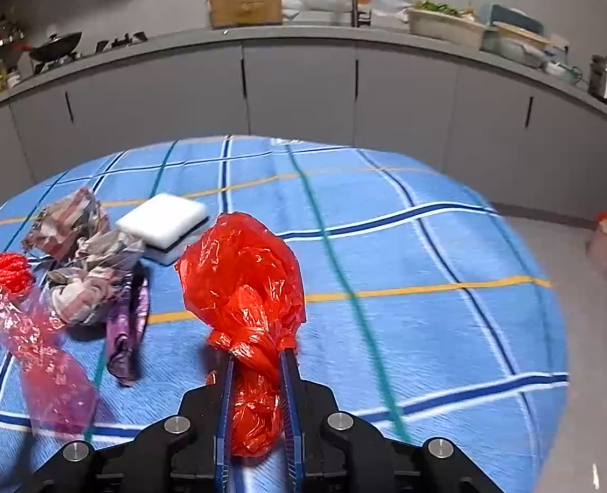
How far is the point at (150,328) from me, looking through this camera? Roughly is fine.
roughly 18 cm
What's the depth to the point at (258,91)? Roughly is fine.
roughly 120 cm
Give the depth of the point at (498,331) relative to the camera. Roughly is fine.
roughly 18 cm
